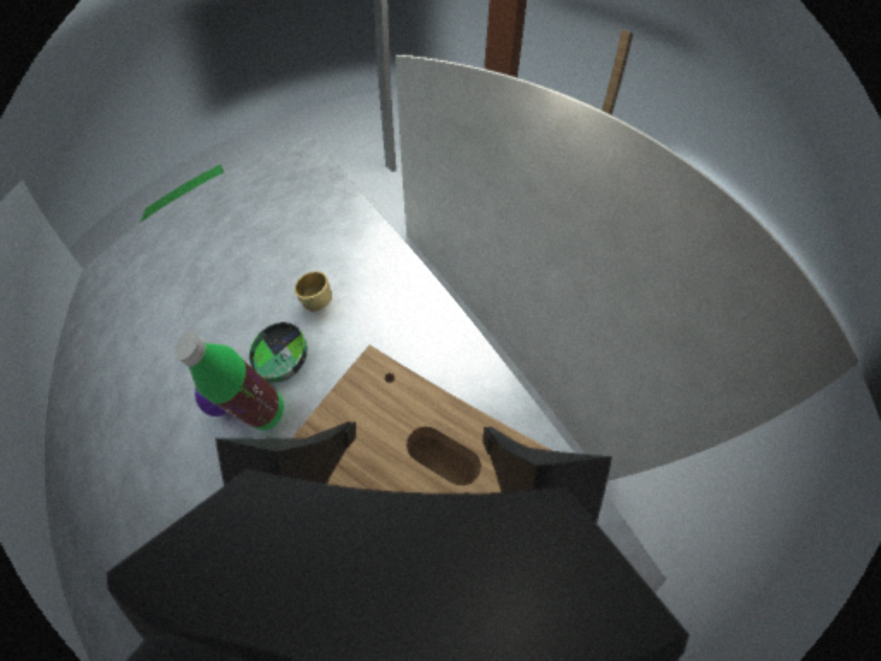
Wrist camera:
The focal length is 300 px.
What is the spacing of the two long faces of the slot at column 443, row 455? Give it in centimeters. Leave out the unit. 3.4
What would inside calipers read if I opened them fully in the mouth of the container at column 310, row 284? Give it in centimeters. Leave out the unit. 4.8
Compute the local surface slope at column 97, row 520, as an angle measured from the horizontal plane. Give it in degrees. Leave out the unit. 0
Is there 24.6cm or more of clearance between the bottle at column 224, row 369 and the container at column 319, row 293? No
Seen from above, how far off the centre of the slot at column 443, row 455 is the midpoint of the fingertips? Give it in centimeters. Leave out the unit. 1.7
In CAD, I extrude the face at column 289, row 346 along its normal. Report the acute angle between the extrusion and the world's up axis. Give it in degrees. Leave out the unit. 1
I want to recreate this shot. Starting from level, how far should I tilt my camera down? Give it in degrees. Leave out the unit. 57
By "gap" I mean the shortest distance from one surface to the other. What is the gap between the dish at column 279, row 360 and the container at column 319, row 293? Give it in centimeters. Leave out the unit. 3.5
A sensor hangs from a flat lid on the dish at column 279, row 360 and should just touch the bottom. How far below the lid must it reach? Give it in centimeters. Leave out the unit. 1.2
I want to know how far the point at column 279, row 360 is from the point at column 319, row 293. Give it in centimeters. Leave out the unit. 11.0
